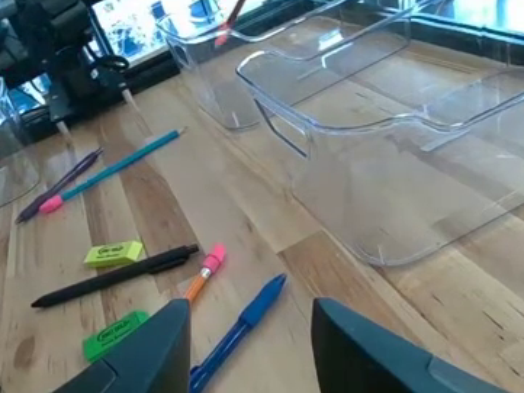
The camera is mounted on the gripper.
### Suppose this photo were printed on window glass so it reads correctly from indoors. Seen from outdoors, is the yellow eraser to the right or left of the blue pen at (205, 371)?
Right

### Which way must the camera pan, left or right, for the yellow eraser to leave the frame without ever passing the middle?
Right

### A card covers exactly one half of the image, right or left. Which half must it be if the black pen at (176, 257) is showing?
Right

